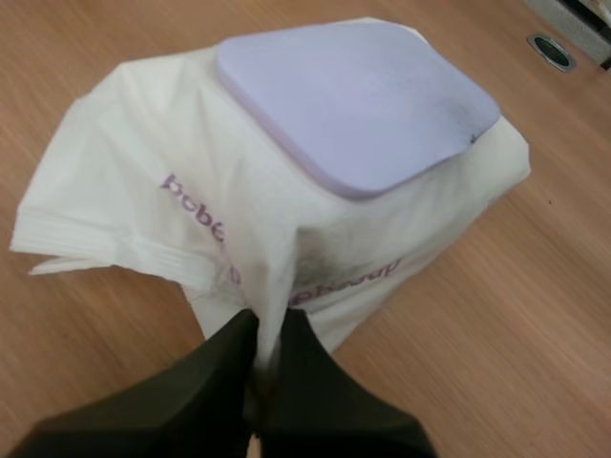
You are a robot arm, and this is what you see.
Prompt: How far off is the spot at (130, 345) from whoever took this picture (cm)? Tell me briefly.
Response: 13.2 centimetres from the camera.

Prompt: How far off is the spot at (166, 198) from whoever took this picture (cm)? Tell me briefly.
Response: 11.4 centimetres from the camera.

Prompt: How far off is the spot at (44, 15) from whoever took this picture (cm)? Tell me briefly.
Response: 19.4 centimetres from the camera.

Prompt: How far off is the spot at (86, 157) from whoever took this picture (cm)? Tell me briefly.
Response: 11.7 centimetres from the camera.

Prompt: How far off is the spot at (106, 36) from whoever took this picture (cm)? Tell me briefly.
Response: 20.3 centimetres from the camera.

